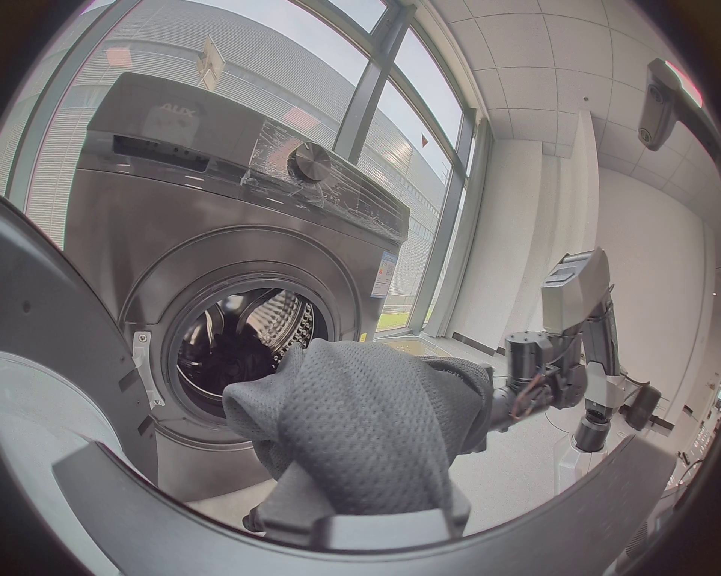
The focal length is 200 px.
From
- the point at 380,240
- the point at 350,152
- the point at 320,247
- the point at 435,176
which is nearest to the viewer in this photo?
the point at 320,247

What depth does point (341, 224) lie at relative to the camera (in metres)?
0.321

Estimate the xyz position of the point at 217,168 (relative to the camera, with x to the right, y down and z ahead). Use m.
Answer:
(-0.163, -0.135, 0.168)

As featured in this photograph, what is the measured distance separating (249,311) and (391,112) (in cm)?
149.5

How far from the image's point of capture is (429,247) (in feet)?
6.479

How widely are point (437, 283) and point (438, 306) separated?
0.278 meters

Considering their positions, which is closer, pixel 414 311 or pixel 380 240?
pixel 380 240

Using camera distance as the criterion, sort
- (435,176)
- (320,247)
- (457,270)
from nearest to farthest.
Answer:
(320,247) → (435,176) → (457,270)

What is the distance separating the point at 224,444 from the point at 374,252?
0.515 m

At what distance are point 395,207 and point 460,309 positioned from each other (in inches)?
85.98

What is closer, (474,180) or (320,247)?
(320,247)

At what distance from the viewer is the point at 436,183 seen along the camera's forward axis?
1.703m

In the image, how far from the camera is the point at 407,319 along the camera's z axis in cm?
211.0

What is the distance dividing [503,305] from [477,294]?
34.2 cm

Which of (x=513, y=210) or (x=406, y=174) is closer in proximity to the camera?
(x=406, y=174)

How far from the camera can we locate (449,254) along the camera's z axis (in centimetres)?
204.6

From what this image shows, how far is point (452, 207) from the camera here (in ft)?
6.214

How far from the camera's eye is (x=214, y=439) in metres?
0.259

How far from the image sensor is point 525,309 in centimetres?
190.2

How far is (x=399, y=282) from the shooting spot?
1.746 meters

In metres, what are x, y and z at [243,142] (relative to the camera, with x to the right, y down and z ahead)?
(-0.139, -0.171, 0.175)

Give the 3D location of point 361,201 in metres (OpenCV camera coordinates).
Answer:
(0.002, -0.155, 0.334)

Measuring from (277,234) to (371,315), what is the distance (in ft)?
0.972
